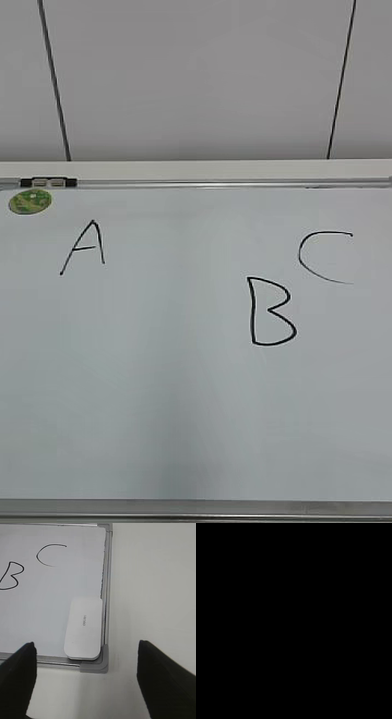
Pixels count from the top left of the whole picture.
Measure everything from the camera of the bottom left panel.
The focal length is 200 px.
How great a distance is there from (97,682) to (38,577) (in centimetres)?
27.4

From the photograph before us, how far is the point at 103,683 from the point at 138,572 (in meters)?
0.274

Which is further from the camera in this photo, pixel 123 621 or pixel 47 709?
pixel 123 621

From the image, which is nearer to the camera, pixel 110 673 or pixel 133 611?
pixel 110 673

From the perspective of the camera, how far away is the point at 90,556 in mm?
499

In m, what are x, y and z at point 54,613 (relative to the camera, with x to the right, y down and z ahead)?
(-0.087, -0.016, 0.395)

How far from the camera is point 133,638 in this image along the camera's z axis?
370 mm

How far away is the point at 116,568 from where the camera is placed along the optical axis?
48.1 cm

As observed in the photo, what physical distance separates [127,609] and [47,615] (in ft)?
0.526

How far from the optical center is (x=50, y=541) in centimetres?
53.7

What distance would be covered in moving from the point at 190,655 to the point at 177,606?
108 mm

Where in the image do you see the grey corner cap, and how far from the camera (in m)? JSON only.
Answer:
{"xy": [98, 665], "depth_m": 0.327}

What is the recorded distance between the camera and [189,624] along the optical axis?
391 millimetres

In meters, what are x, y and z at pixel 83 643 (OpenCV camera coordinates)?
(-0.025, 0.038, 0.344)

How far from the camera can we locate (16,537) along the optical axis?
21.52 inches

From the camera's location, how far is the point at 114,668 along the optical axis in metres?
0.337

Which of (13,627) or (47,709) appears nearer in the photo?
(47,709)

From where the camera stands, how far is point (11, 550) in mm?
514
